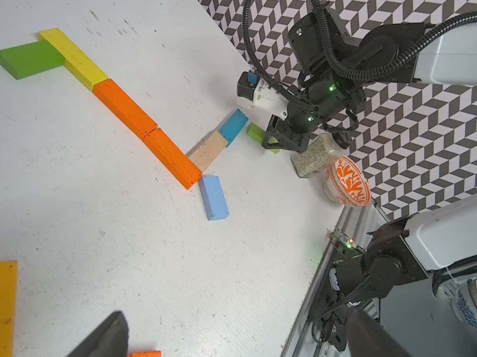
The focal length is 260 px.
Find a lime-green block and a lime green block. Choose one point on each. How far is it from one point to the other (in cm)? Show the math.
Lime-green block: pixel (255, 132), depth ≈ 52.0 cm
Lime green block: pixel (29, 59), depth ≈ 30.9 cm
Offset in the image plane ≈ 29.7 cm
Depth offset = 52.0 - 30.9 = 21.1 cm
Total distance = sqrt(offset in the image plane^2 + depth offset^2) = sqrt(29.7^2 + 21.1^2) = 36.4 cm
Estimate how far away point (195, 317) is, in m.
0.292
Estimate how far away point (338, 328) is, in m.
0.382
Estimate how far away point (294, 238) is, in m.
0.448
